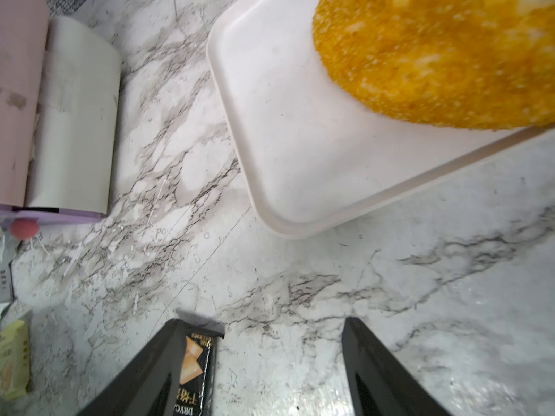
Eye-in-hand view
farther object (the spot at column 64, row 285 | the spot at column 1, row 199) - the spot at column 64, row 285
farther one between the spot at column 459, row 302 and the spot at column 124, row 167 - the spot at column 124, row 167
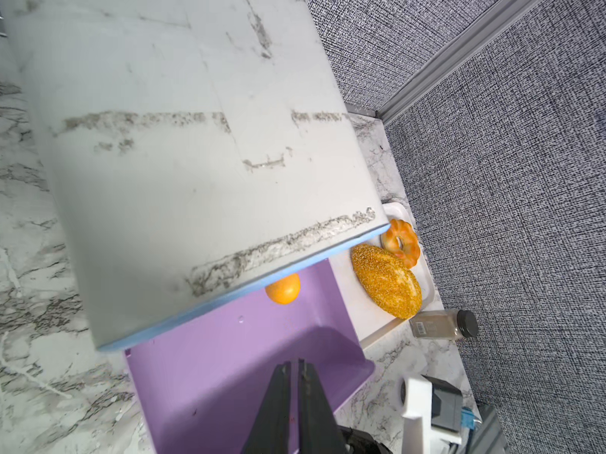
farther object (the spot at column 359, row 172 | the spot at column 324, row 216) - the spot at column 359, row 172
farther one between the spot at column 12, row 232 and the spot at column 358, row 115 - the spot at column 358, row 115
